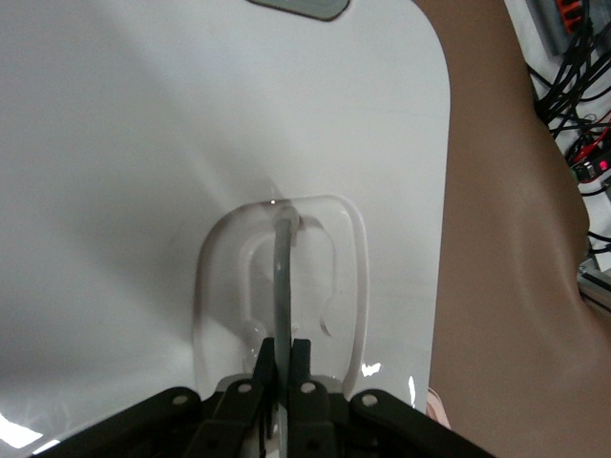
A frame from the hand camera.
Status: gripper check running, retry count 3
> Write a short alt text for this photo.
Black gripper over a glossy white surface
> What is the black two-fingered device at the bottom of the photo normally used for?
It is used for gripping and holding objects.
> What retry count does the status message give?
3
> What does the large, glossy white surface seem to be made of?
Smooth, shiny plastic
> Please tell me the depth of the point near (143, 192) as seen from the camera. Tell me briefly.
About 161 mm from the camera.
